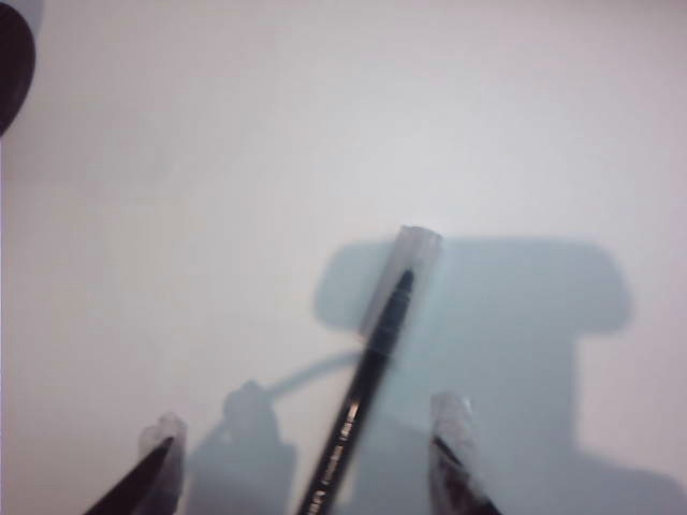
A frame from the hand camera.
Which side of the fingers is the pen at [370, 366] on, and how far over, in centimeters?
1.4 right
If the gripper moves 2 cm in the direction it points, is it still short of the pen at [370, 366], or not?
Yes
